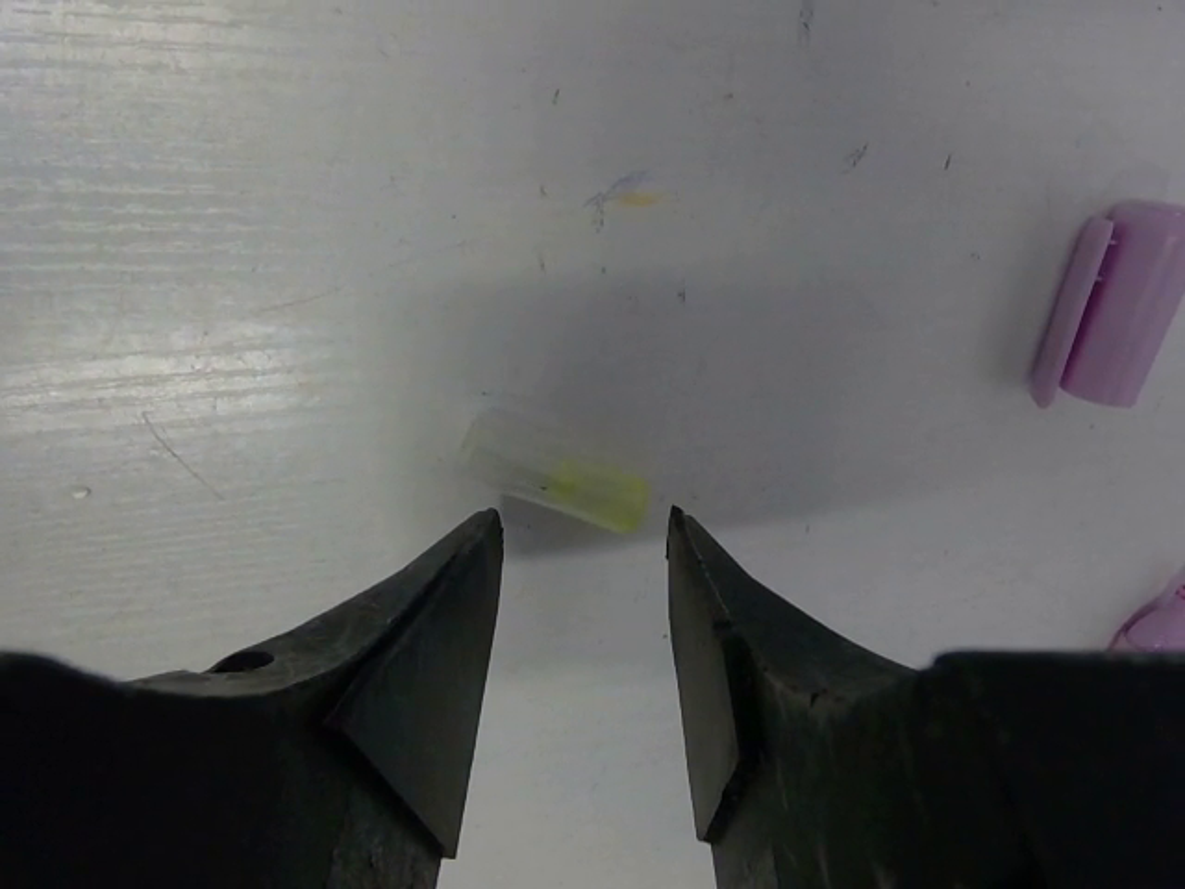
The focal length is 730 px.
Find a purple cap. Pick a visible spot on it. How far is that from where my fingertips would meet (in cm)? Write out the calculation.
Where the fingertips would meet: pixel (581, 531), depth ≈ 14.9 cm
Purple cap: pixel (1121, 291), depth ≈ 14.6 cm
Forward = object depth − fingertip depth = 14.6 − 14.9 = -0.3 cm
Right of the fingertips ≈ 10.9 cm
Down from the fingertips ≈ -4.9 cm
Distance = √(forward² + right² + down²) = √((-0.3)² + 10.9² + (-4.9)²) = 12.0 cm
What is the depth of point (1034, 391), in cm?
16.8
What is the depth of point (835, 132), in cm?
13.6
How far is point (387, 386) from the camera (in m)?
0.140
